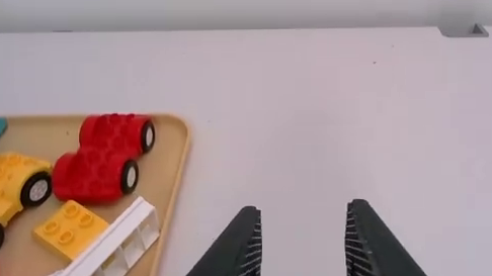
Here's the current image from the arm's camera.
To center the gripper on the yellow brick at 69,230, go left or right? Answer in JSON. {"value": "left"}
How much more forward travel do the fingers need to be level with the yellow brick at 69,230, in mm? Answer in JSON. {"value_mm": 138}
